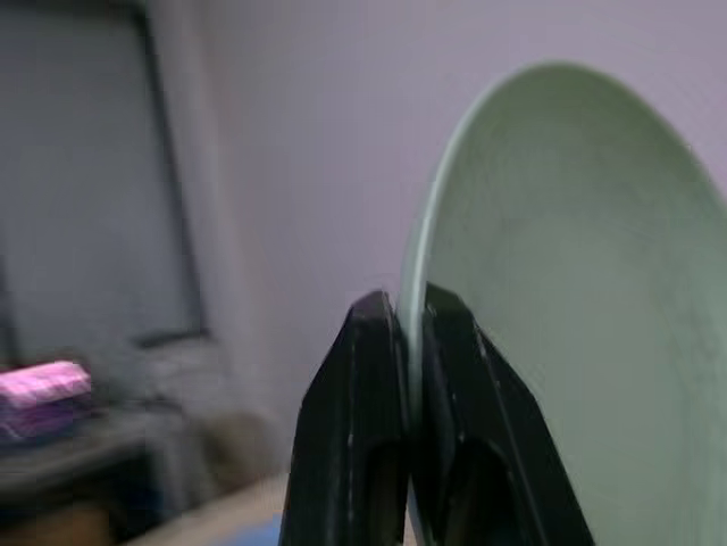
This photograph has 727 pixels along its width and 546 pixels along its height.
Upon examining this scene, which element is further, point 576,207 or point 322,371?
point 576,207

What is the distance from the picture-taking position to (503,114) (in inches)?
4.49

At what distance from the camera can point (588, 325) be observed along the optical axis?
145mm

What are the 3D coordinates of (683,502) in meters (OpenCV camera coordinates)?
(0.106, 0.075, 0.145)

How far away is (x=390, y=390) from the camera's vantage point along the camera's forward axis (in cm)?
6.4

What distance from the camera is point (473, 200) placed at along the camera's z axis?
0.116 metres

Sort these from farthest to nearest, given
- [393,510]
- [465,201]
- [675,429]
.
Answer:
1. [675,429]
2. [465,201]
3. [393,510]

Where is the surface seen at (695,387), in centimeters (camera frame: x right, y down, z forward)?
(12.4, 4.3, 16.4)

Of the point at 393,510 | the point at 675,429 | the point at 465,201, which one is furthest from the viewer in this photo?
the point at 675,429

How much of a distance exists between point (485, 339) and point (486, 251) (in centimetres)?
5.3

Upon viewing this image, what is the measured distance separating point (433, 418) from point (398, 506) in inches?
0.52

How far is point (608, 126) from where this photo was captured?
5.68 inches

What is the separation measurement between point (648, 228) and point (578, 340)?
59 millimetres

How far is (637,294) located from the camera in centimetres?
16.3

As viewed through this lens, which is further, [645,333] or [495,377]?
[645,333]

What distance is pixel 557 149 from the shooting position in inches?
5.39

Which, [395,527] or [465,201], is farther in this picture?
[465,201]

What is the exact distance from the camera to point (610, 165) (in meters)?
0.152

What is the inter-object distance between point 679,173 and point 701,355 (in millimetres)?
68

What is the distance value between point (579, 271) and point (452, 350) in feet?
0.324

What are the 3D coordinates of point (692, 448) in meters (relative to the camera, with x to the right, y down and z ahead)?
(0.116, 0.062, 0.155)

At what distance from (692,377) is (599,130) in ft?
0.324

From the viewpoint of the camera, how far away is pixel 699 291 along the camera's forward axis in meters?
0.170
